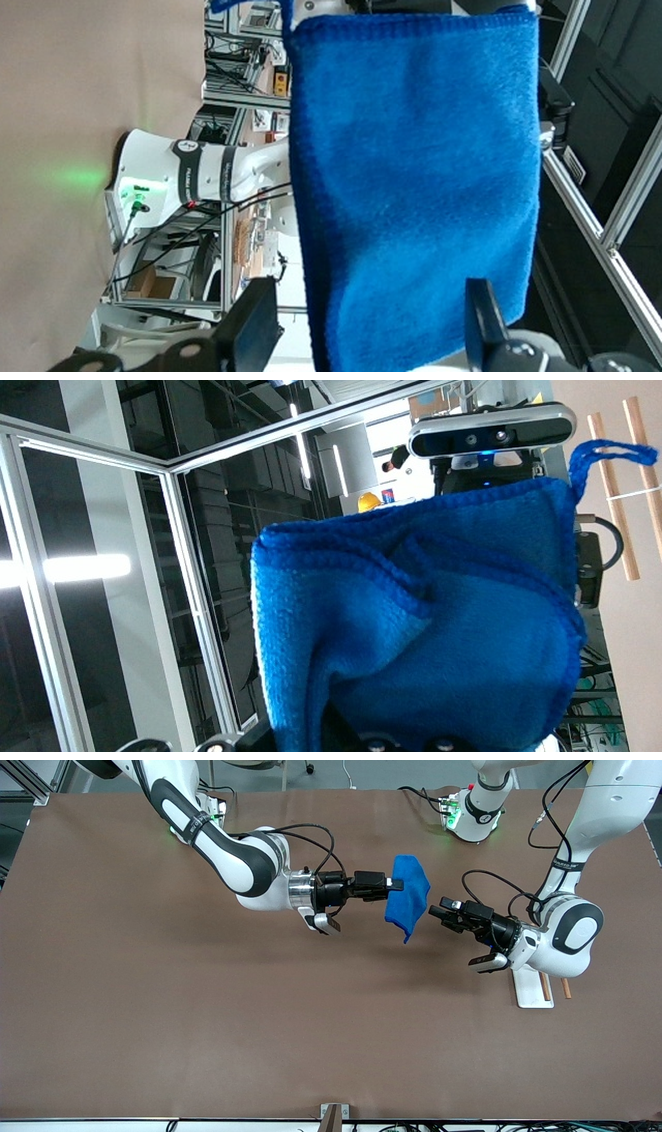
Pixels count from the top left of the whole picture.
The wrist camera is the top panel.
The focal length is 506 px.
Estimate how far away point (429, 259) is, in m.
0.17
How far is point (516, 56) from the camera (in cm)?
18.1
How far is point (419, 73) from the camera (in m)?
0.17
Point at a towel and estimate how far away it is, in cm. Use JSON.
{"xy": [417, 190], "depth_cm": 17.1}
